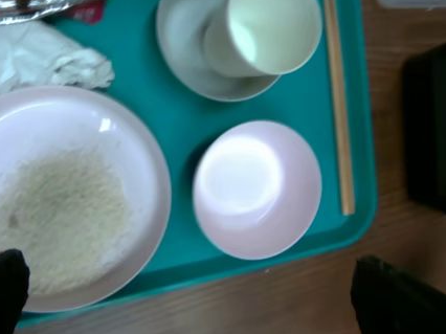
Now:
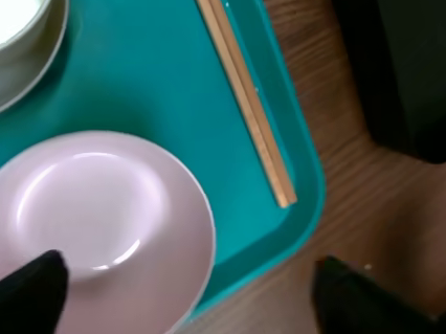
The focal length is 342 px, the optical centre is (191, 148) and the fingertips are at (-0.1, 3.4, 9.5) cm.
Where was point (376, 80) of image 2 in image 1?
[421, 154]
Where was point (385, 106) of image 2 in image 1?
[424, 172]
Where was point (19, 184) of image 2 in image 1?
[220, 145]
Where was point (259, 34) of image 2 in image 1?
[360, 105]
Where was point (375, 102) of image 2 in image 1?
[417, 168]
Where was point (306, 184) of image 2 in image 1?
[363, 204]
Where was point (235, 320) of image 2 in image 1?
[292, 282]
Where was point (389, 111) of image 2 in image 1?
[427, 175]
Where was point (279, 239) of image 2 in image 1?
[336, 235]
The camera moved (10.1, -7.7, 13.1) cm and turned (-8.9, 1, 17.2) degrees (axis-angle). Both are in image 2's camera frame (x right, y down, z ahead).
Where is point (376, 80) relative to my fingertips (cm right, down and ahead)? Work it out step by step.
Match in image 1: (421, 154)
Lens distortion: small
Without the rotation = (421, 154) rotated by (8.9, -1, -17.2) degrees = (402, 33)
Parallax in y = 33 - 80 = -47 px
Pixels from centre = 33 - 148 = -115 px
Depth = (focal length × move down - pixels from centre × move ahead) / parallax = (342 × (-7.7) - (-115) × 13.1) / (-47) = (-2633.4 - (-1506.5)) / (-47) = -1126.9 / (-47) = 24.0 cm
Right of the camera = (x - centre x) × depth / focal length = (376 - 191) × 24.0 / 342 = 13.0 cm
Down from the camera = (y - centre y) × depth / focal length = (80 - 148) × 24.0 / 342 = -4.8 cm
From the fingertips = (right, down, depth) - fingertips = (13.0, -4.8, 24.0) - (-0.1, 3.4, 9.5) = (13.1, -8.2, 14.5) cm
Would closing now pinch that exact spot? no
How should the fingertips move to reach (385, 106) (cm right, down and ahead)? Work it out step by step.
Match in image 1: (424, 172)
Lens distortion: small
Without the rotation = (424, 172) rotated by (8.9, -1, -17.2) degrees = (408, 50)
Parallax in y = 50 - 106 = -56 px
Pixels from centre = 50 - 148 = -98 px
Depth = (focal length × move down - pixels from centre × move ahead) / parallax = (342 × (-7.7) - (-98) × 13.1) / (-56) = (-2633.4 - (-1283.8)) / (-56) = -1349.6 / (-56) = 24.1 cm
Right of the camera ≈ 13.9 cm
Down from the camera ≈ -3.0 cm
From the fingertips = (right, down, depth) - fingertips = (13.9, -3.0, 24.1) - (-0.1, 3.4, 9.5) = (14.0, -6.4, 14.6) cm
Would closing now pinch that exact spot? no
